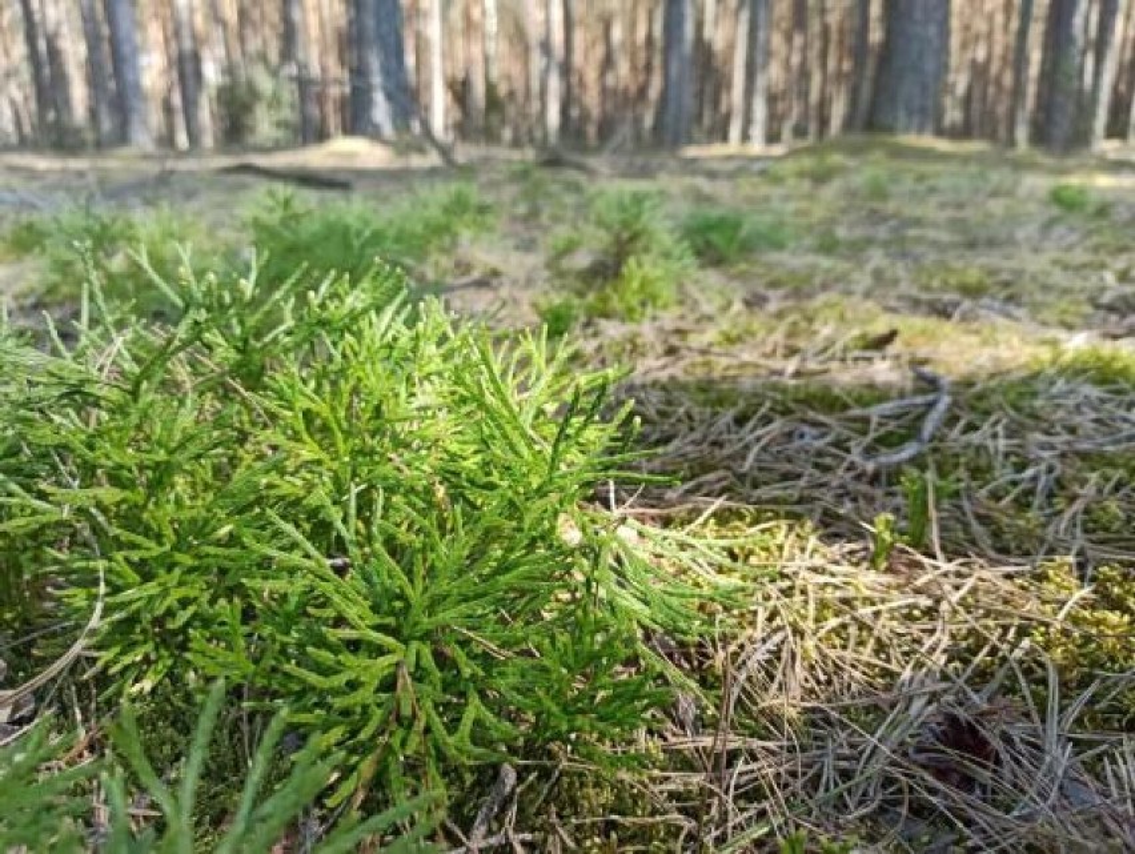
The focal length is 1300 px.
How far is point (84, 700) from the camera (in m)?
0.969
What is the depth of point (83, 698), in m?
0.970
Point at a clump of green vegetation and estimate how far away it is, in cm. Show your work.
Location: (361, 232)
Edges: (252, 243), (489, 219)
Size in the image = √((489 - 252)² + (243 - 219)²) = 238 px
Physical size ≈ 29.8 cm
Distance from the camera = focal length · physical size / size in the image = 1300 · 29.8 / 238 = 162.8 cm
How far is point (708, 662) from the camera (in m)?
1.002
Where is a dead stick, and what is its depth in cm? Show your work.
Location: (923, 429)
Edges: (875, 470), (947, 383)
Size in the image = √((947 - 875)² + (470 - 383)²) = 113 px
Physical size ≈ 10.7 cm
Distance from the camera = focal length · physical size / size in the image = 1300 · 10.7 / 113 = 123.1 cm
